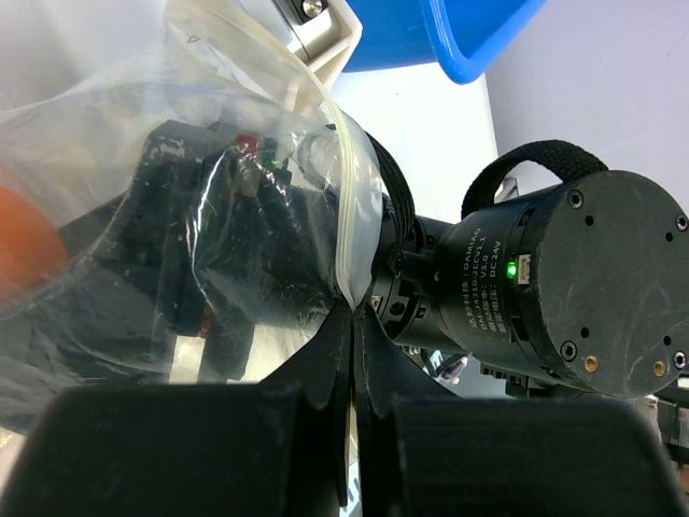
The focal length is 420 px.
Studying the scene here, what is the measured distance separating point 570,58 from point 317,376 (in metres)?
0.648

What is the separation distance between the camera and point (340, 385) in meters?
0.079

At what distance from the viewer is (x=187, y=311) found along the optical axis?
5.61 inches

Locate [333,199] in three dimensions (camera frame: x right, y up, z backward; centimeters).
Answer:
(-0.6, 2.1, -14.9)

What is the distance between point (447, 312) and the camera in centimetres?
14.4

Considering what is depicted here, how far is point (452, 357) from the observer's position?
532 millimetres

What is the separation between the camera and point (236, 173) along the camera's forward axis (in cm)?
14.6

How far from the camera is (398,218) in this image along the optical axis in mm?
158

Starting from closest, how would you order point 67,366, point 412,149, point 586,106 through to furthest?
point 67,366
point 412,149
point 586,106

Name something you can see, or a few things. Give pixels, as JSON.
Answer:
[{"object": "zip-top bag", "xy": [129, 162]}]

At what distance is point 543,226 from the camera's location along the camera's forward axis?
11.1 centimetres

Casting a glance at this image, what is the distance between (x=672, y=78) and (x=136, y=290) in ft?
2.154

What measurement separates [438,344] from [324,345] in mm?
84

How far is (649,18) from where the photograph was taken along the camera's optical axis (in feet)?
1.662

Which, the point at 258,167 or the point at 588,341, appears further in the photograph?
the point at 258,167

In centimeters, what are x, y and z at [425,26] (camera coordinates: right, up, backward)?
(4.5, 13.8, -24.7)

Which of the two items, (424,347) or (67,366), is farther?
(424,347)

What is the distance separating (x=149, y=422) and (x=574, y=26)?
26.92 inches
